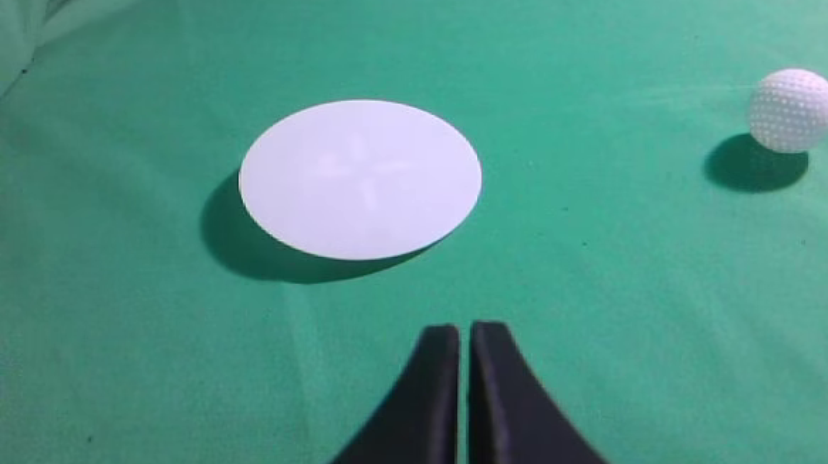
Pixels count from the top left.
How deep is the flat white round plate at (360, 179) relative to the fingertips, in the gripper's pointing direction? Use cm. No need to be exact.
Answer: 22
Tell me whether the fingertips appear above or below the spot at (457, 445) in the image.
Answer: above
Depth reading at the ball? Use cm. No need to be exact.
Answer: 32
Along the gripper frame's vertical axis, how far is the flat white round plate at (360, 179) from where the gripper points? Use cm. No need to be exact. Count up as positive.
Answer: -4
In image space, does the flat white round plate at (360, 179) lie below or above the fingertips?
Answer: above
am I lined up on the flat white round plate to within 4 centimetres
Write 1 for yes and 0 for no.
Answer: 0
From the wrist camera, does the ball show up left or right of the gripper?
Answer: right
